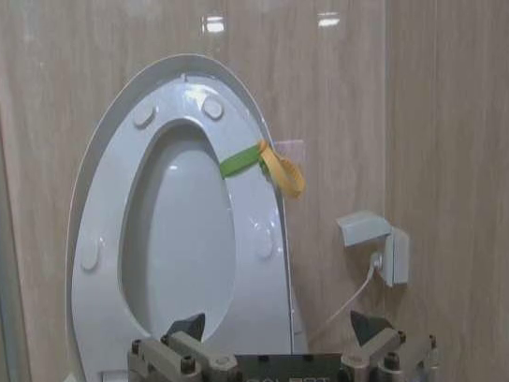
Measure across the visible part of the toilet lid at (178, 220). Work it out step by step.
Actual size ≈ 36.6 cm
Edges: (68, 231), (282, 211)
Size in pixels = √((282 − 68)² + (231 − 211)²) = 215 px
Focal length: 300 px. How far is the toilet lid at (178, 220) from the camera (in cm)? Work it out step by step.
Distance from the camera = focal length × actual size / size in pixels = 300 × 36.6 / 215 = 51.1 cm
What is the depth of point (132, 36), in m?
0.80
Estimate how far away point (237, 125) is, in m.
0.54
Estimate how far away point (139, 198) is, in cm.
53.5
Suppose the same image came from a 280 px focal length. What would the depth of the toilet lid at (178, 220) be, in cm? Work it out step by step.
Distance from the camera = focal length × actual size / size in pixels = 280 × 36.6 / 215 = 47.7 cm
